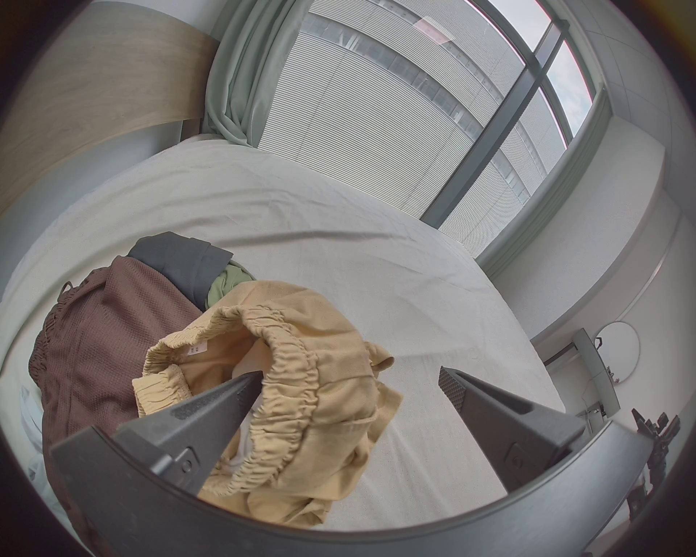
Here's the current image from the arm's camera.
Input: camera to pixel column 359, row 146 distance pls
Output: Somewhere near 95.1 cm.
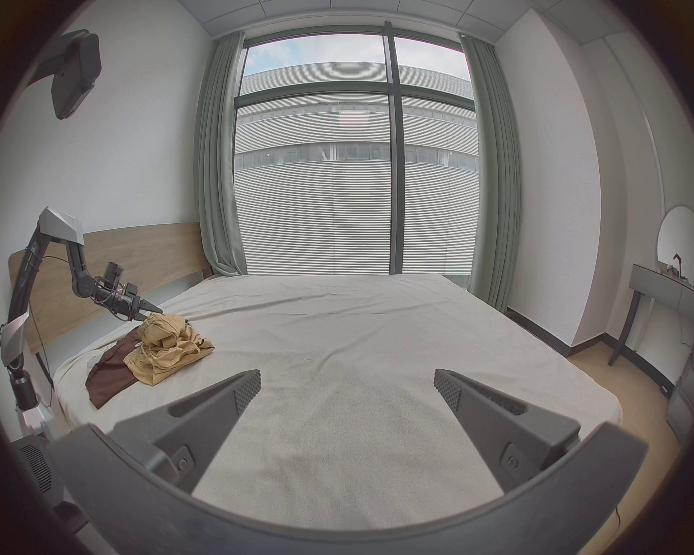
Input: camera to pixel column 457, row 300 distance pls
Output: Somewhere near 92.4 cm.
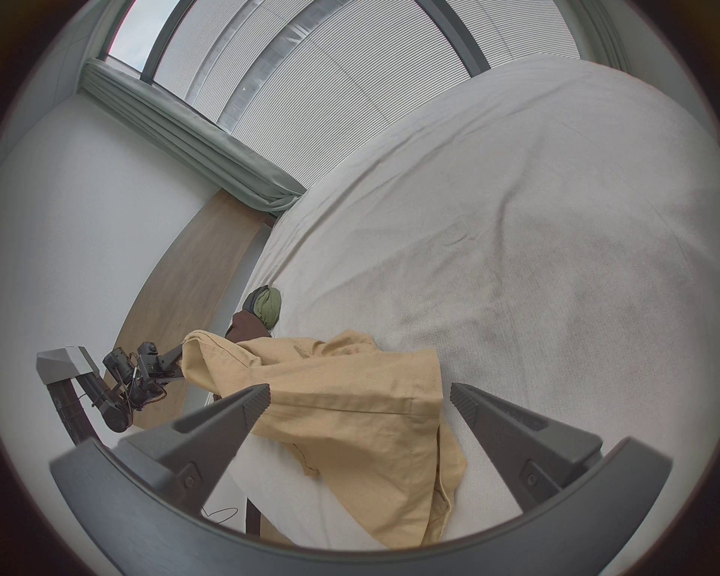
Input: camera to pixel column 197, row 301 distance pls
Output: Somewhere near 80.1 cm.
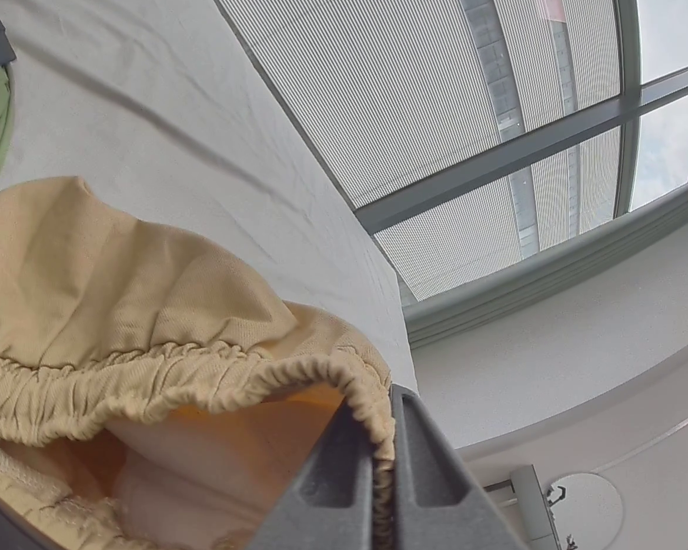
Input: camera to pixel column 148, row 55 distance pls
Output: Somewhere near 41.3 cm.
